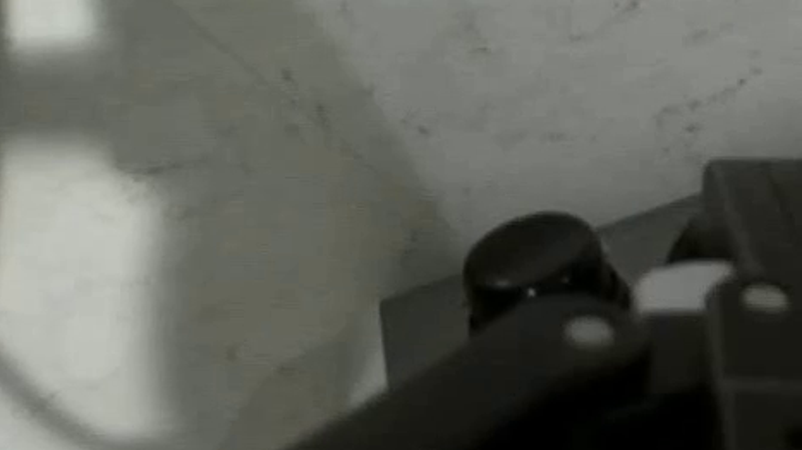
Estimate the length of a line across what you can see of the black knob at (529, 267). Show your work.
Real span ~ 2.4 cm
Endpoints: (463, 281), (603, 252)
Apparent span = sqrt((603 - 463)**2 + (281 - 252)**2) = 143 px
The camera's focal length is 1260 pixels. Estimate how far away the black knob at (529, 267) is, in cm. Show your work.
Depth = focal length * real span / apparent span = 1260 * 2.4 / 143 = 21.1 cm
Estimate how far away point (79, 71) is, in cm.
24.1
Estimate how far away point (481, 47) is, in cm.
25.4
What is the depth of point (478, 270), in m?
0.215
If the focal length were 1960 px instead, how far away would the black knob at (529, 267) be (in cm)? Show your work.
Depth = focal length * real span / apparent span = 1960 * 2.4 / 143 = 32.9 cm
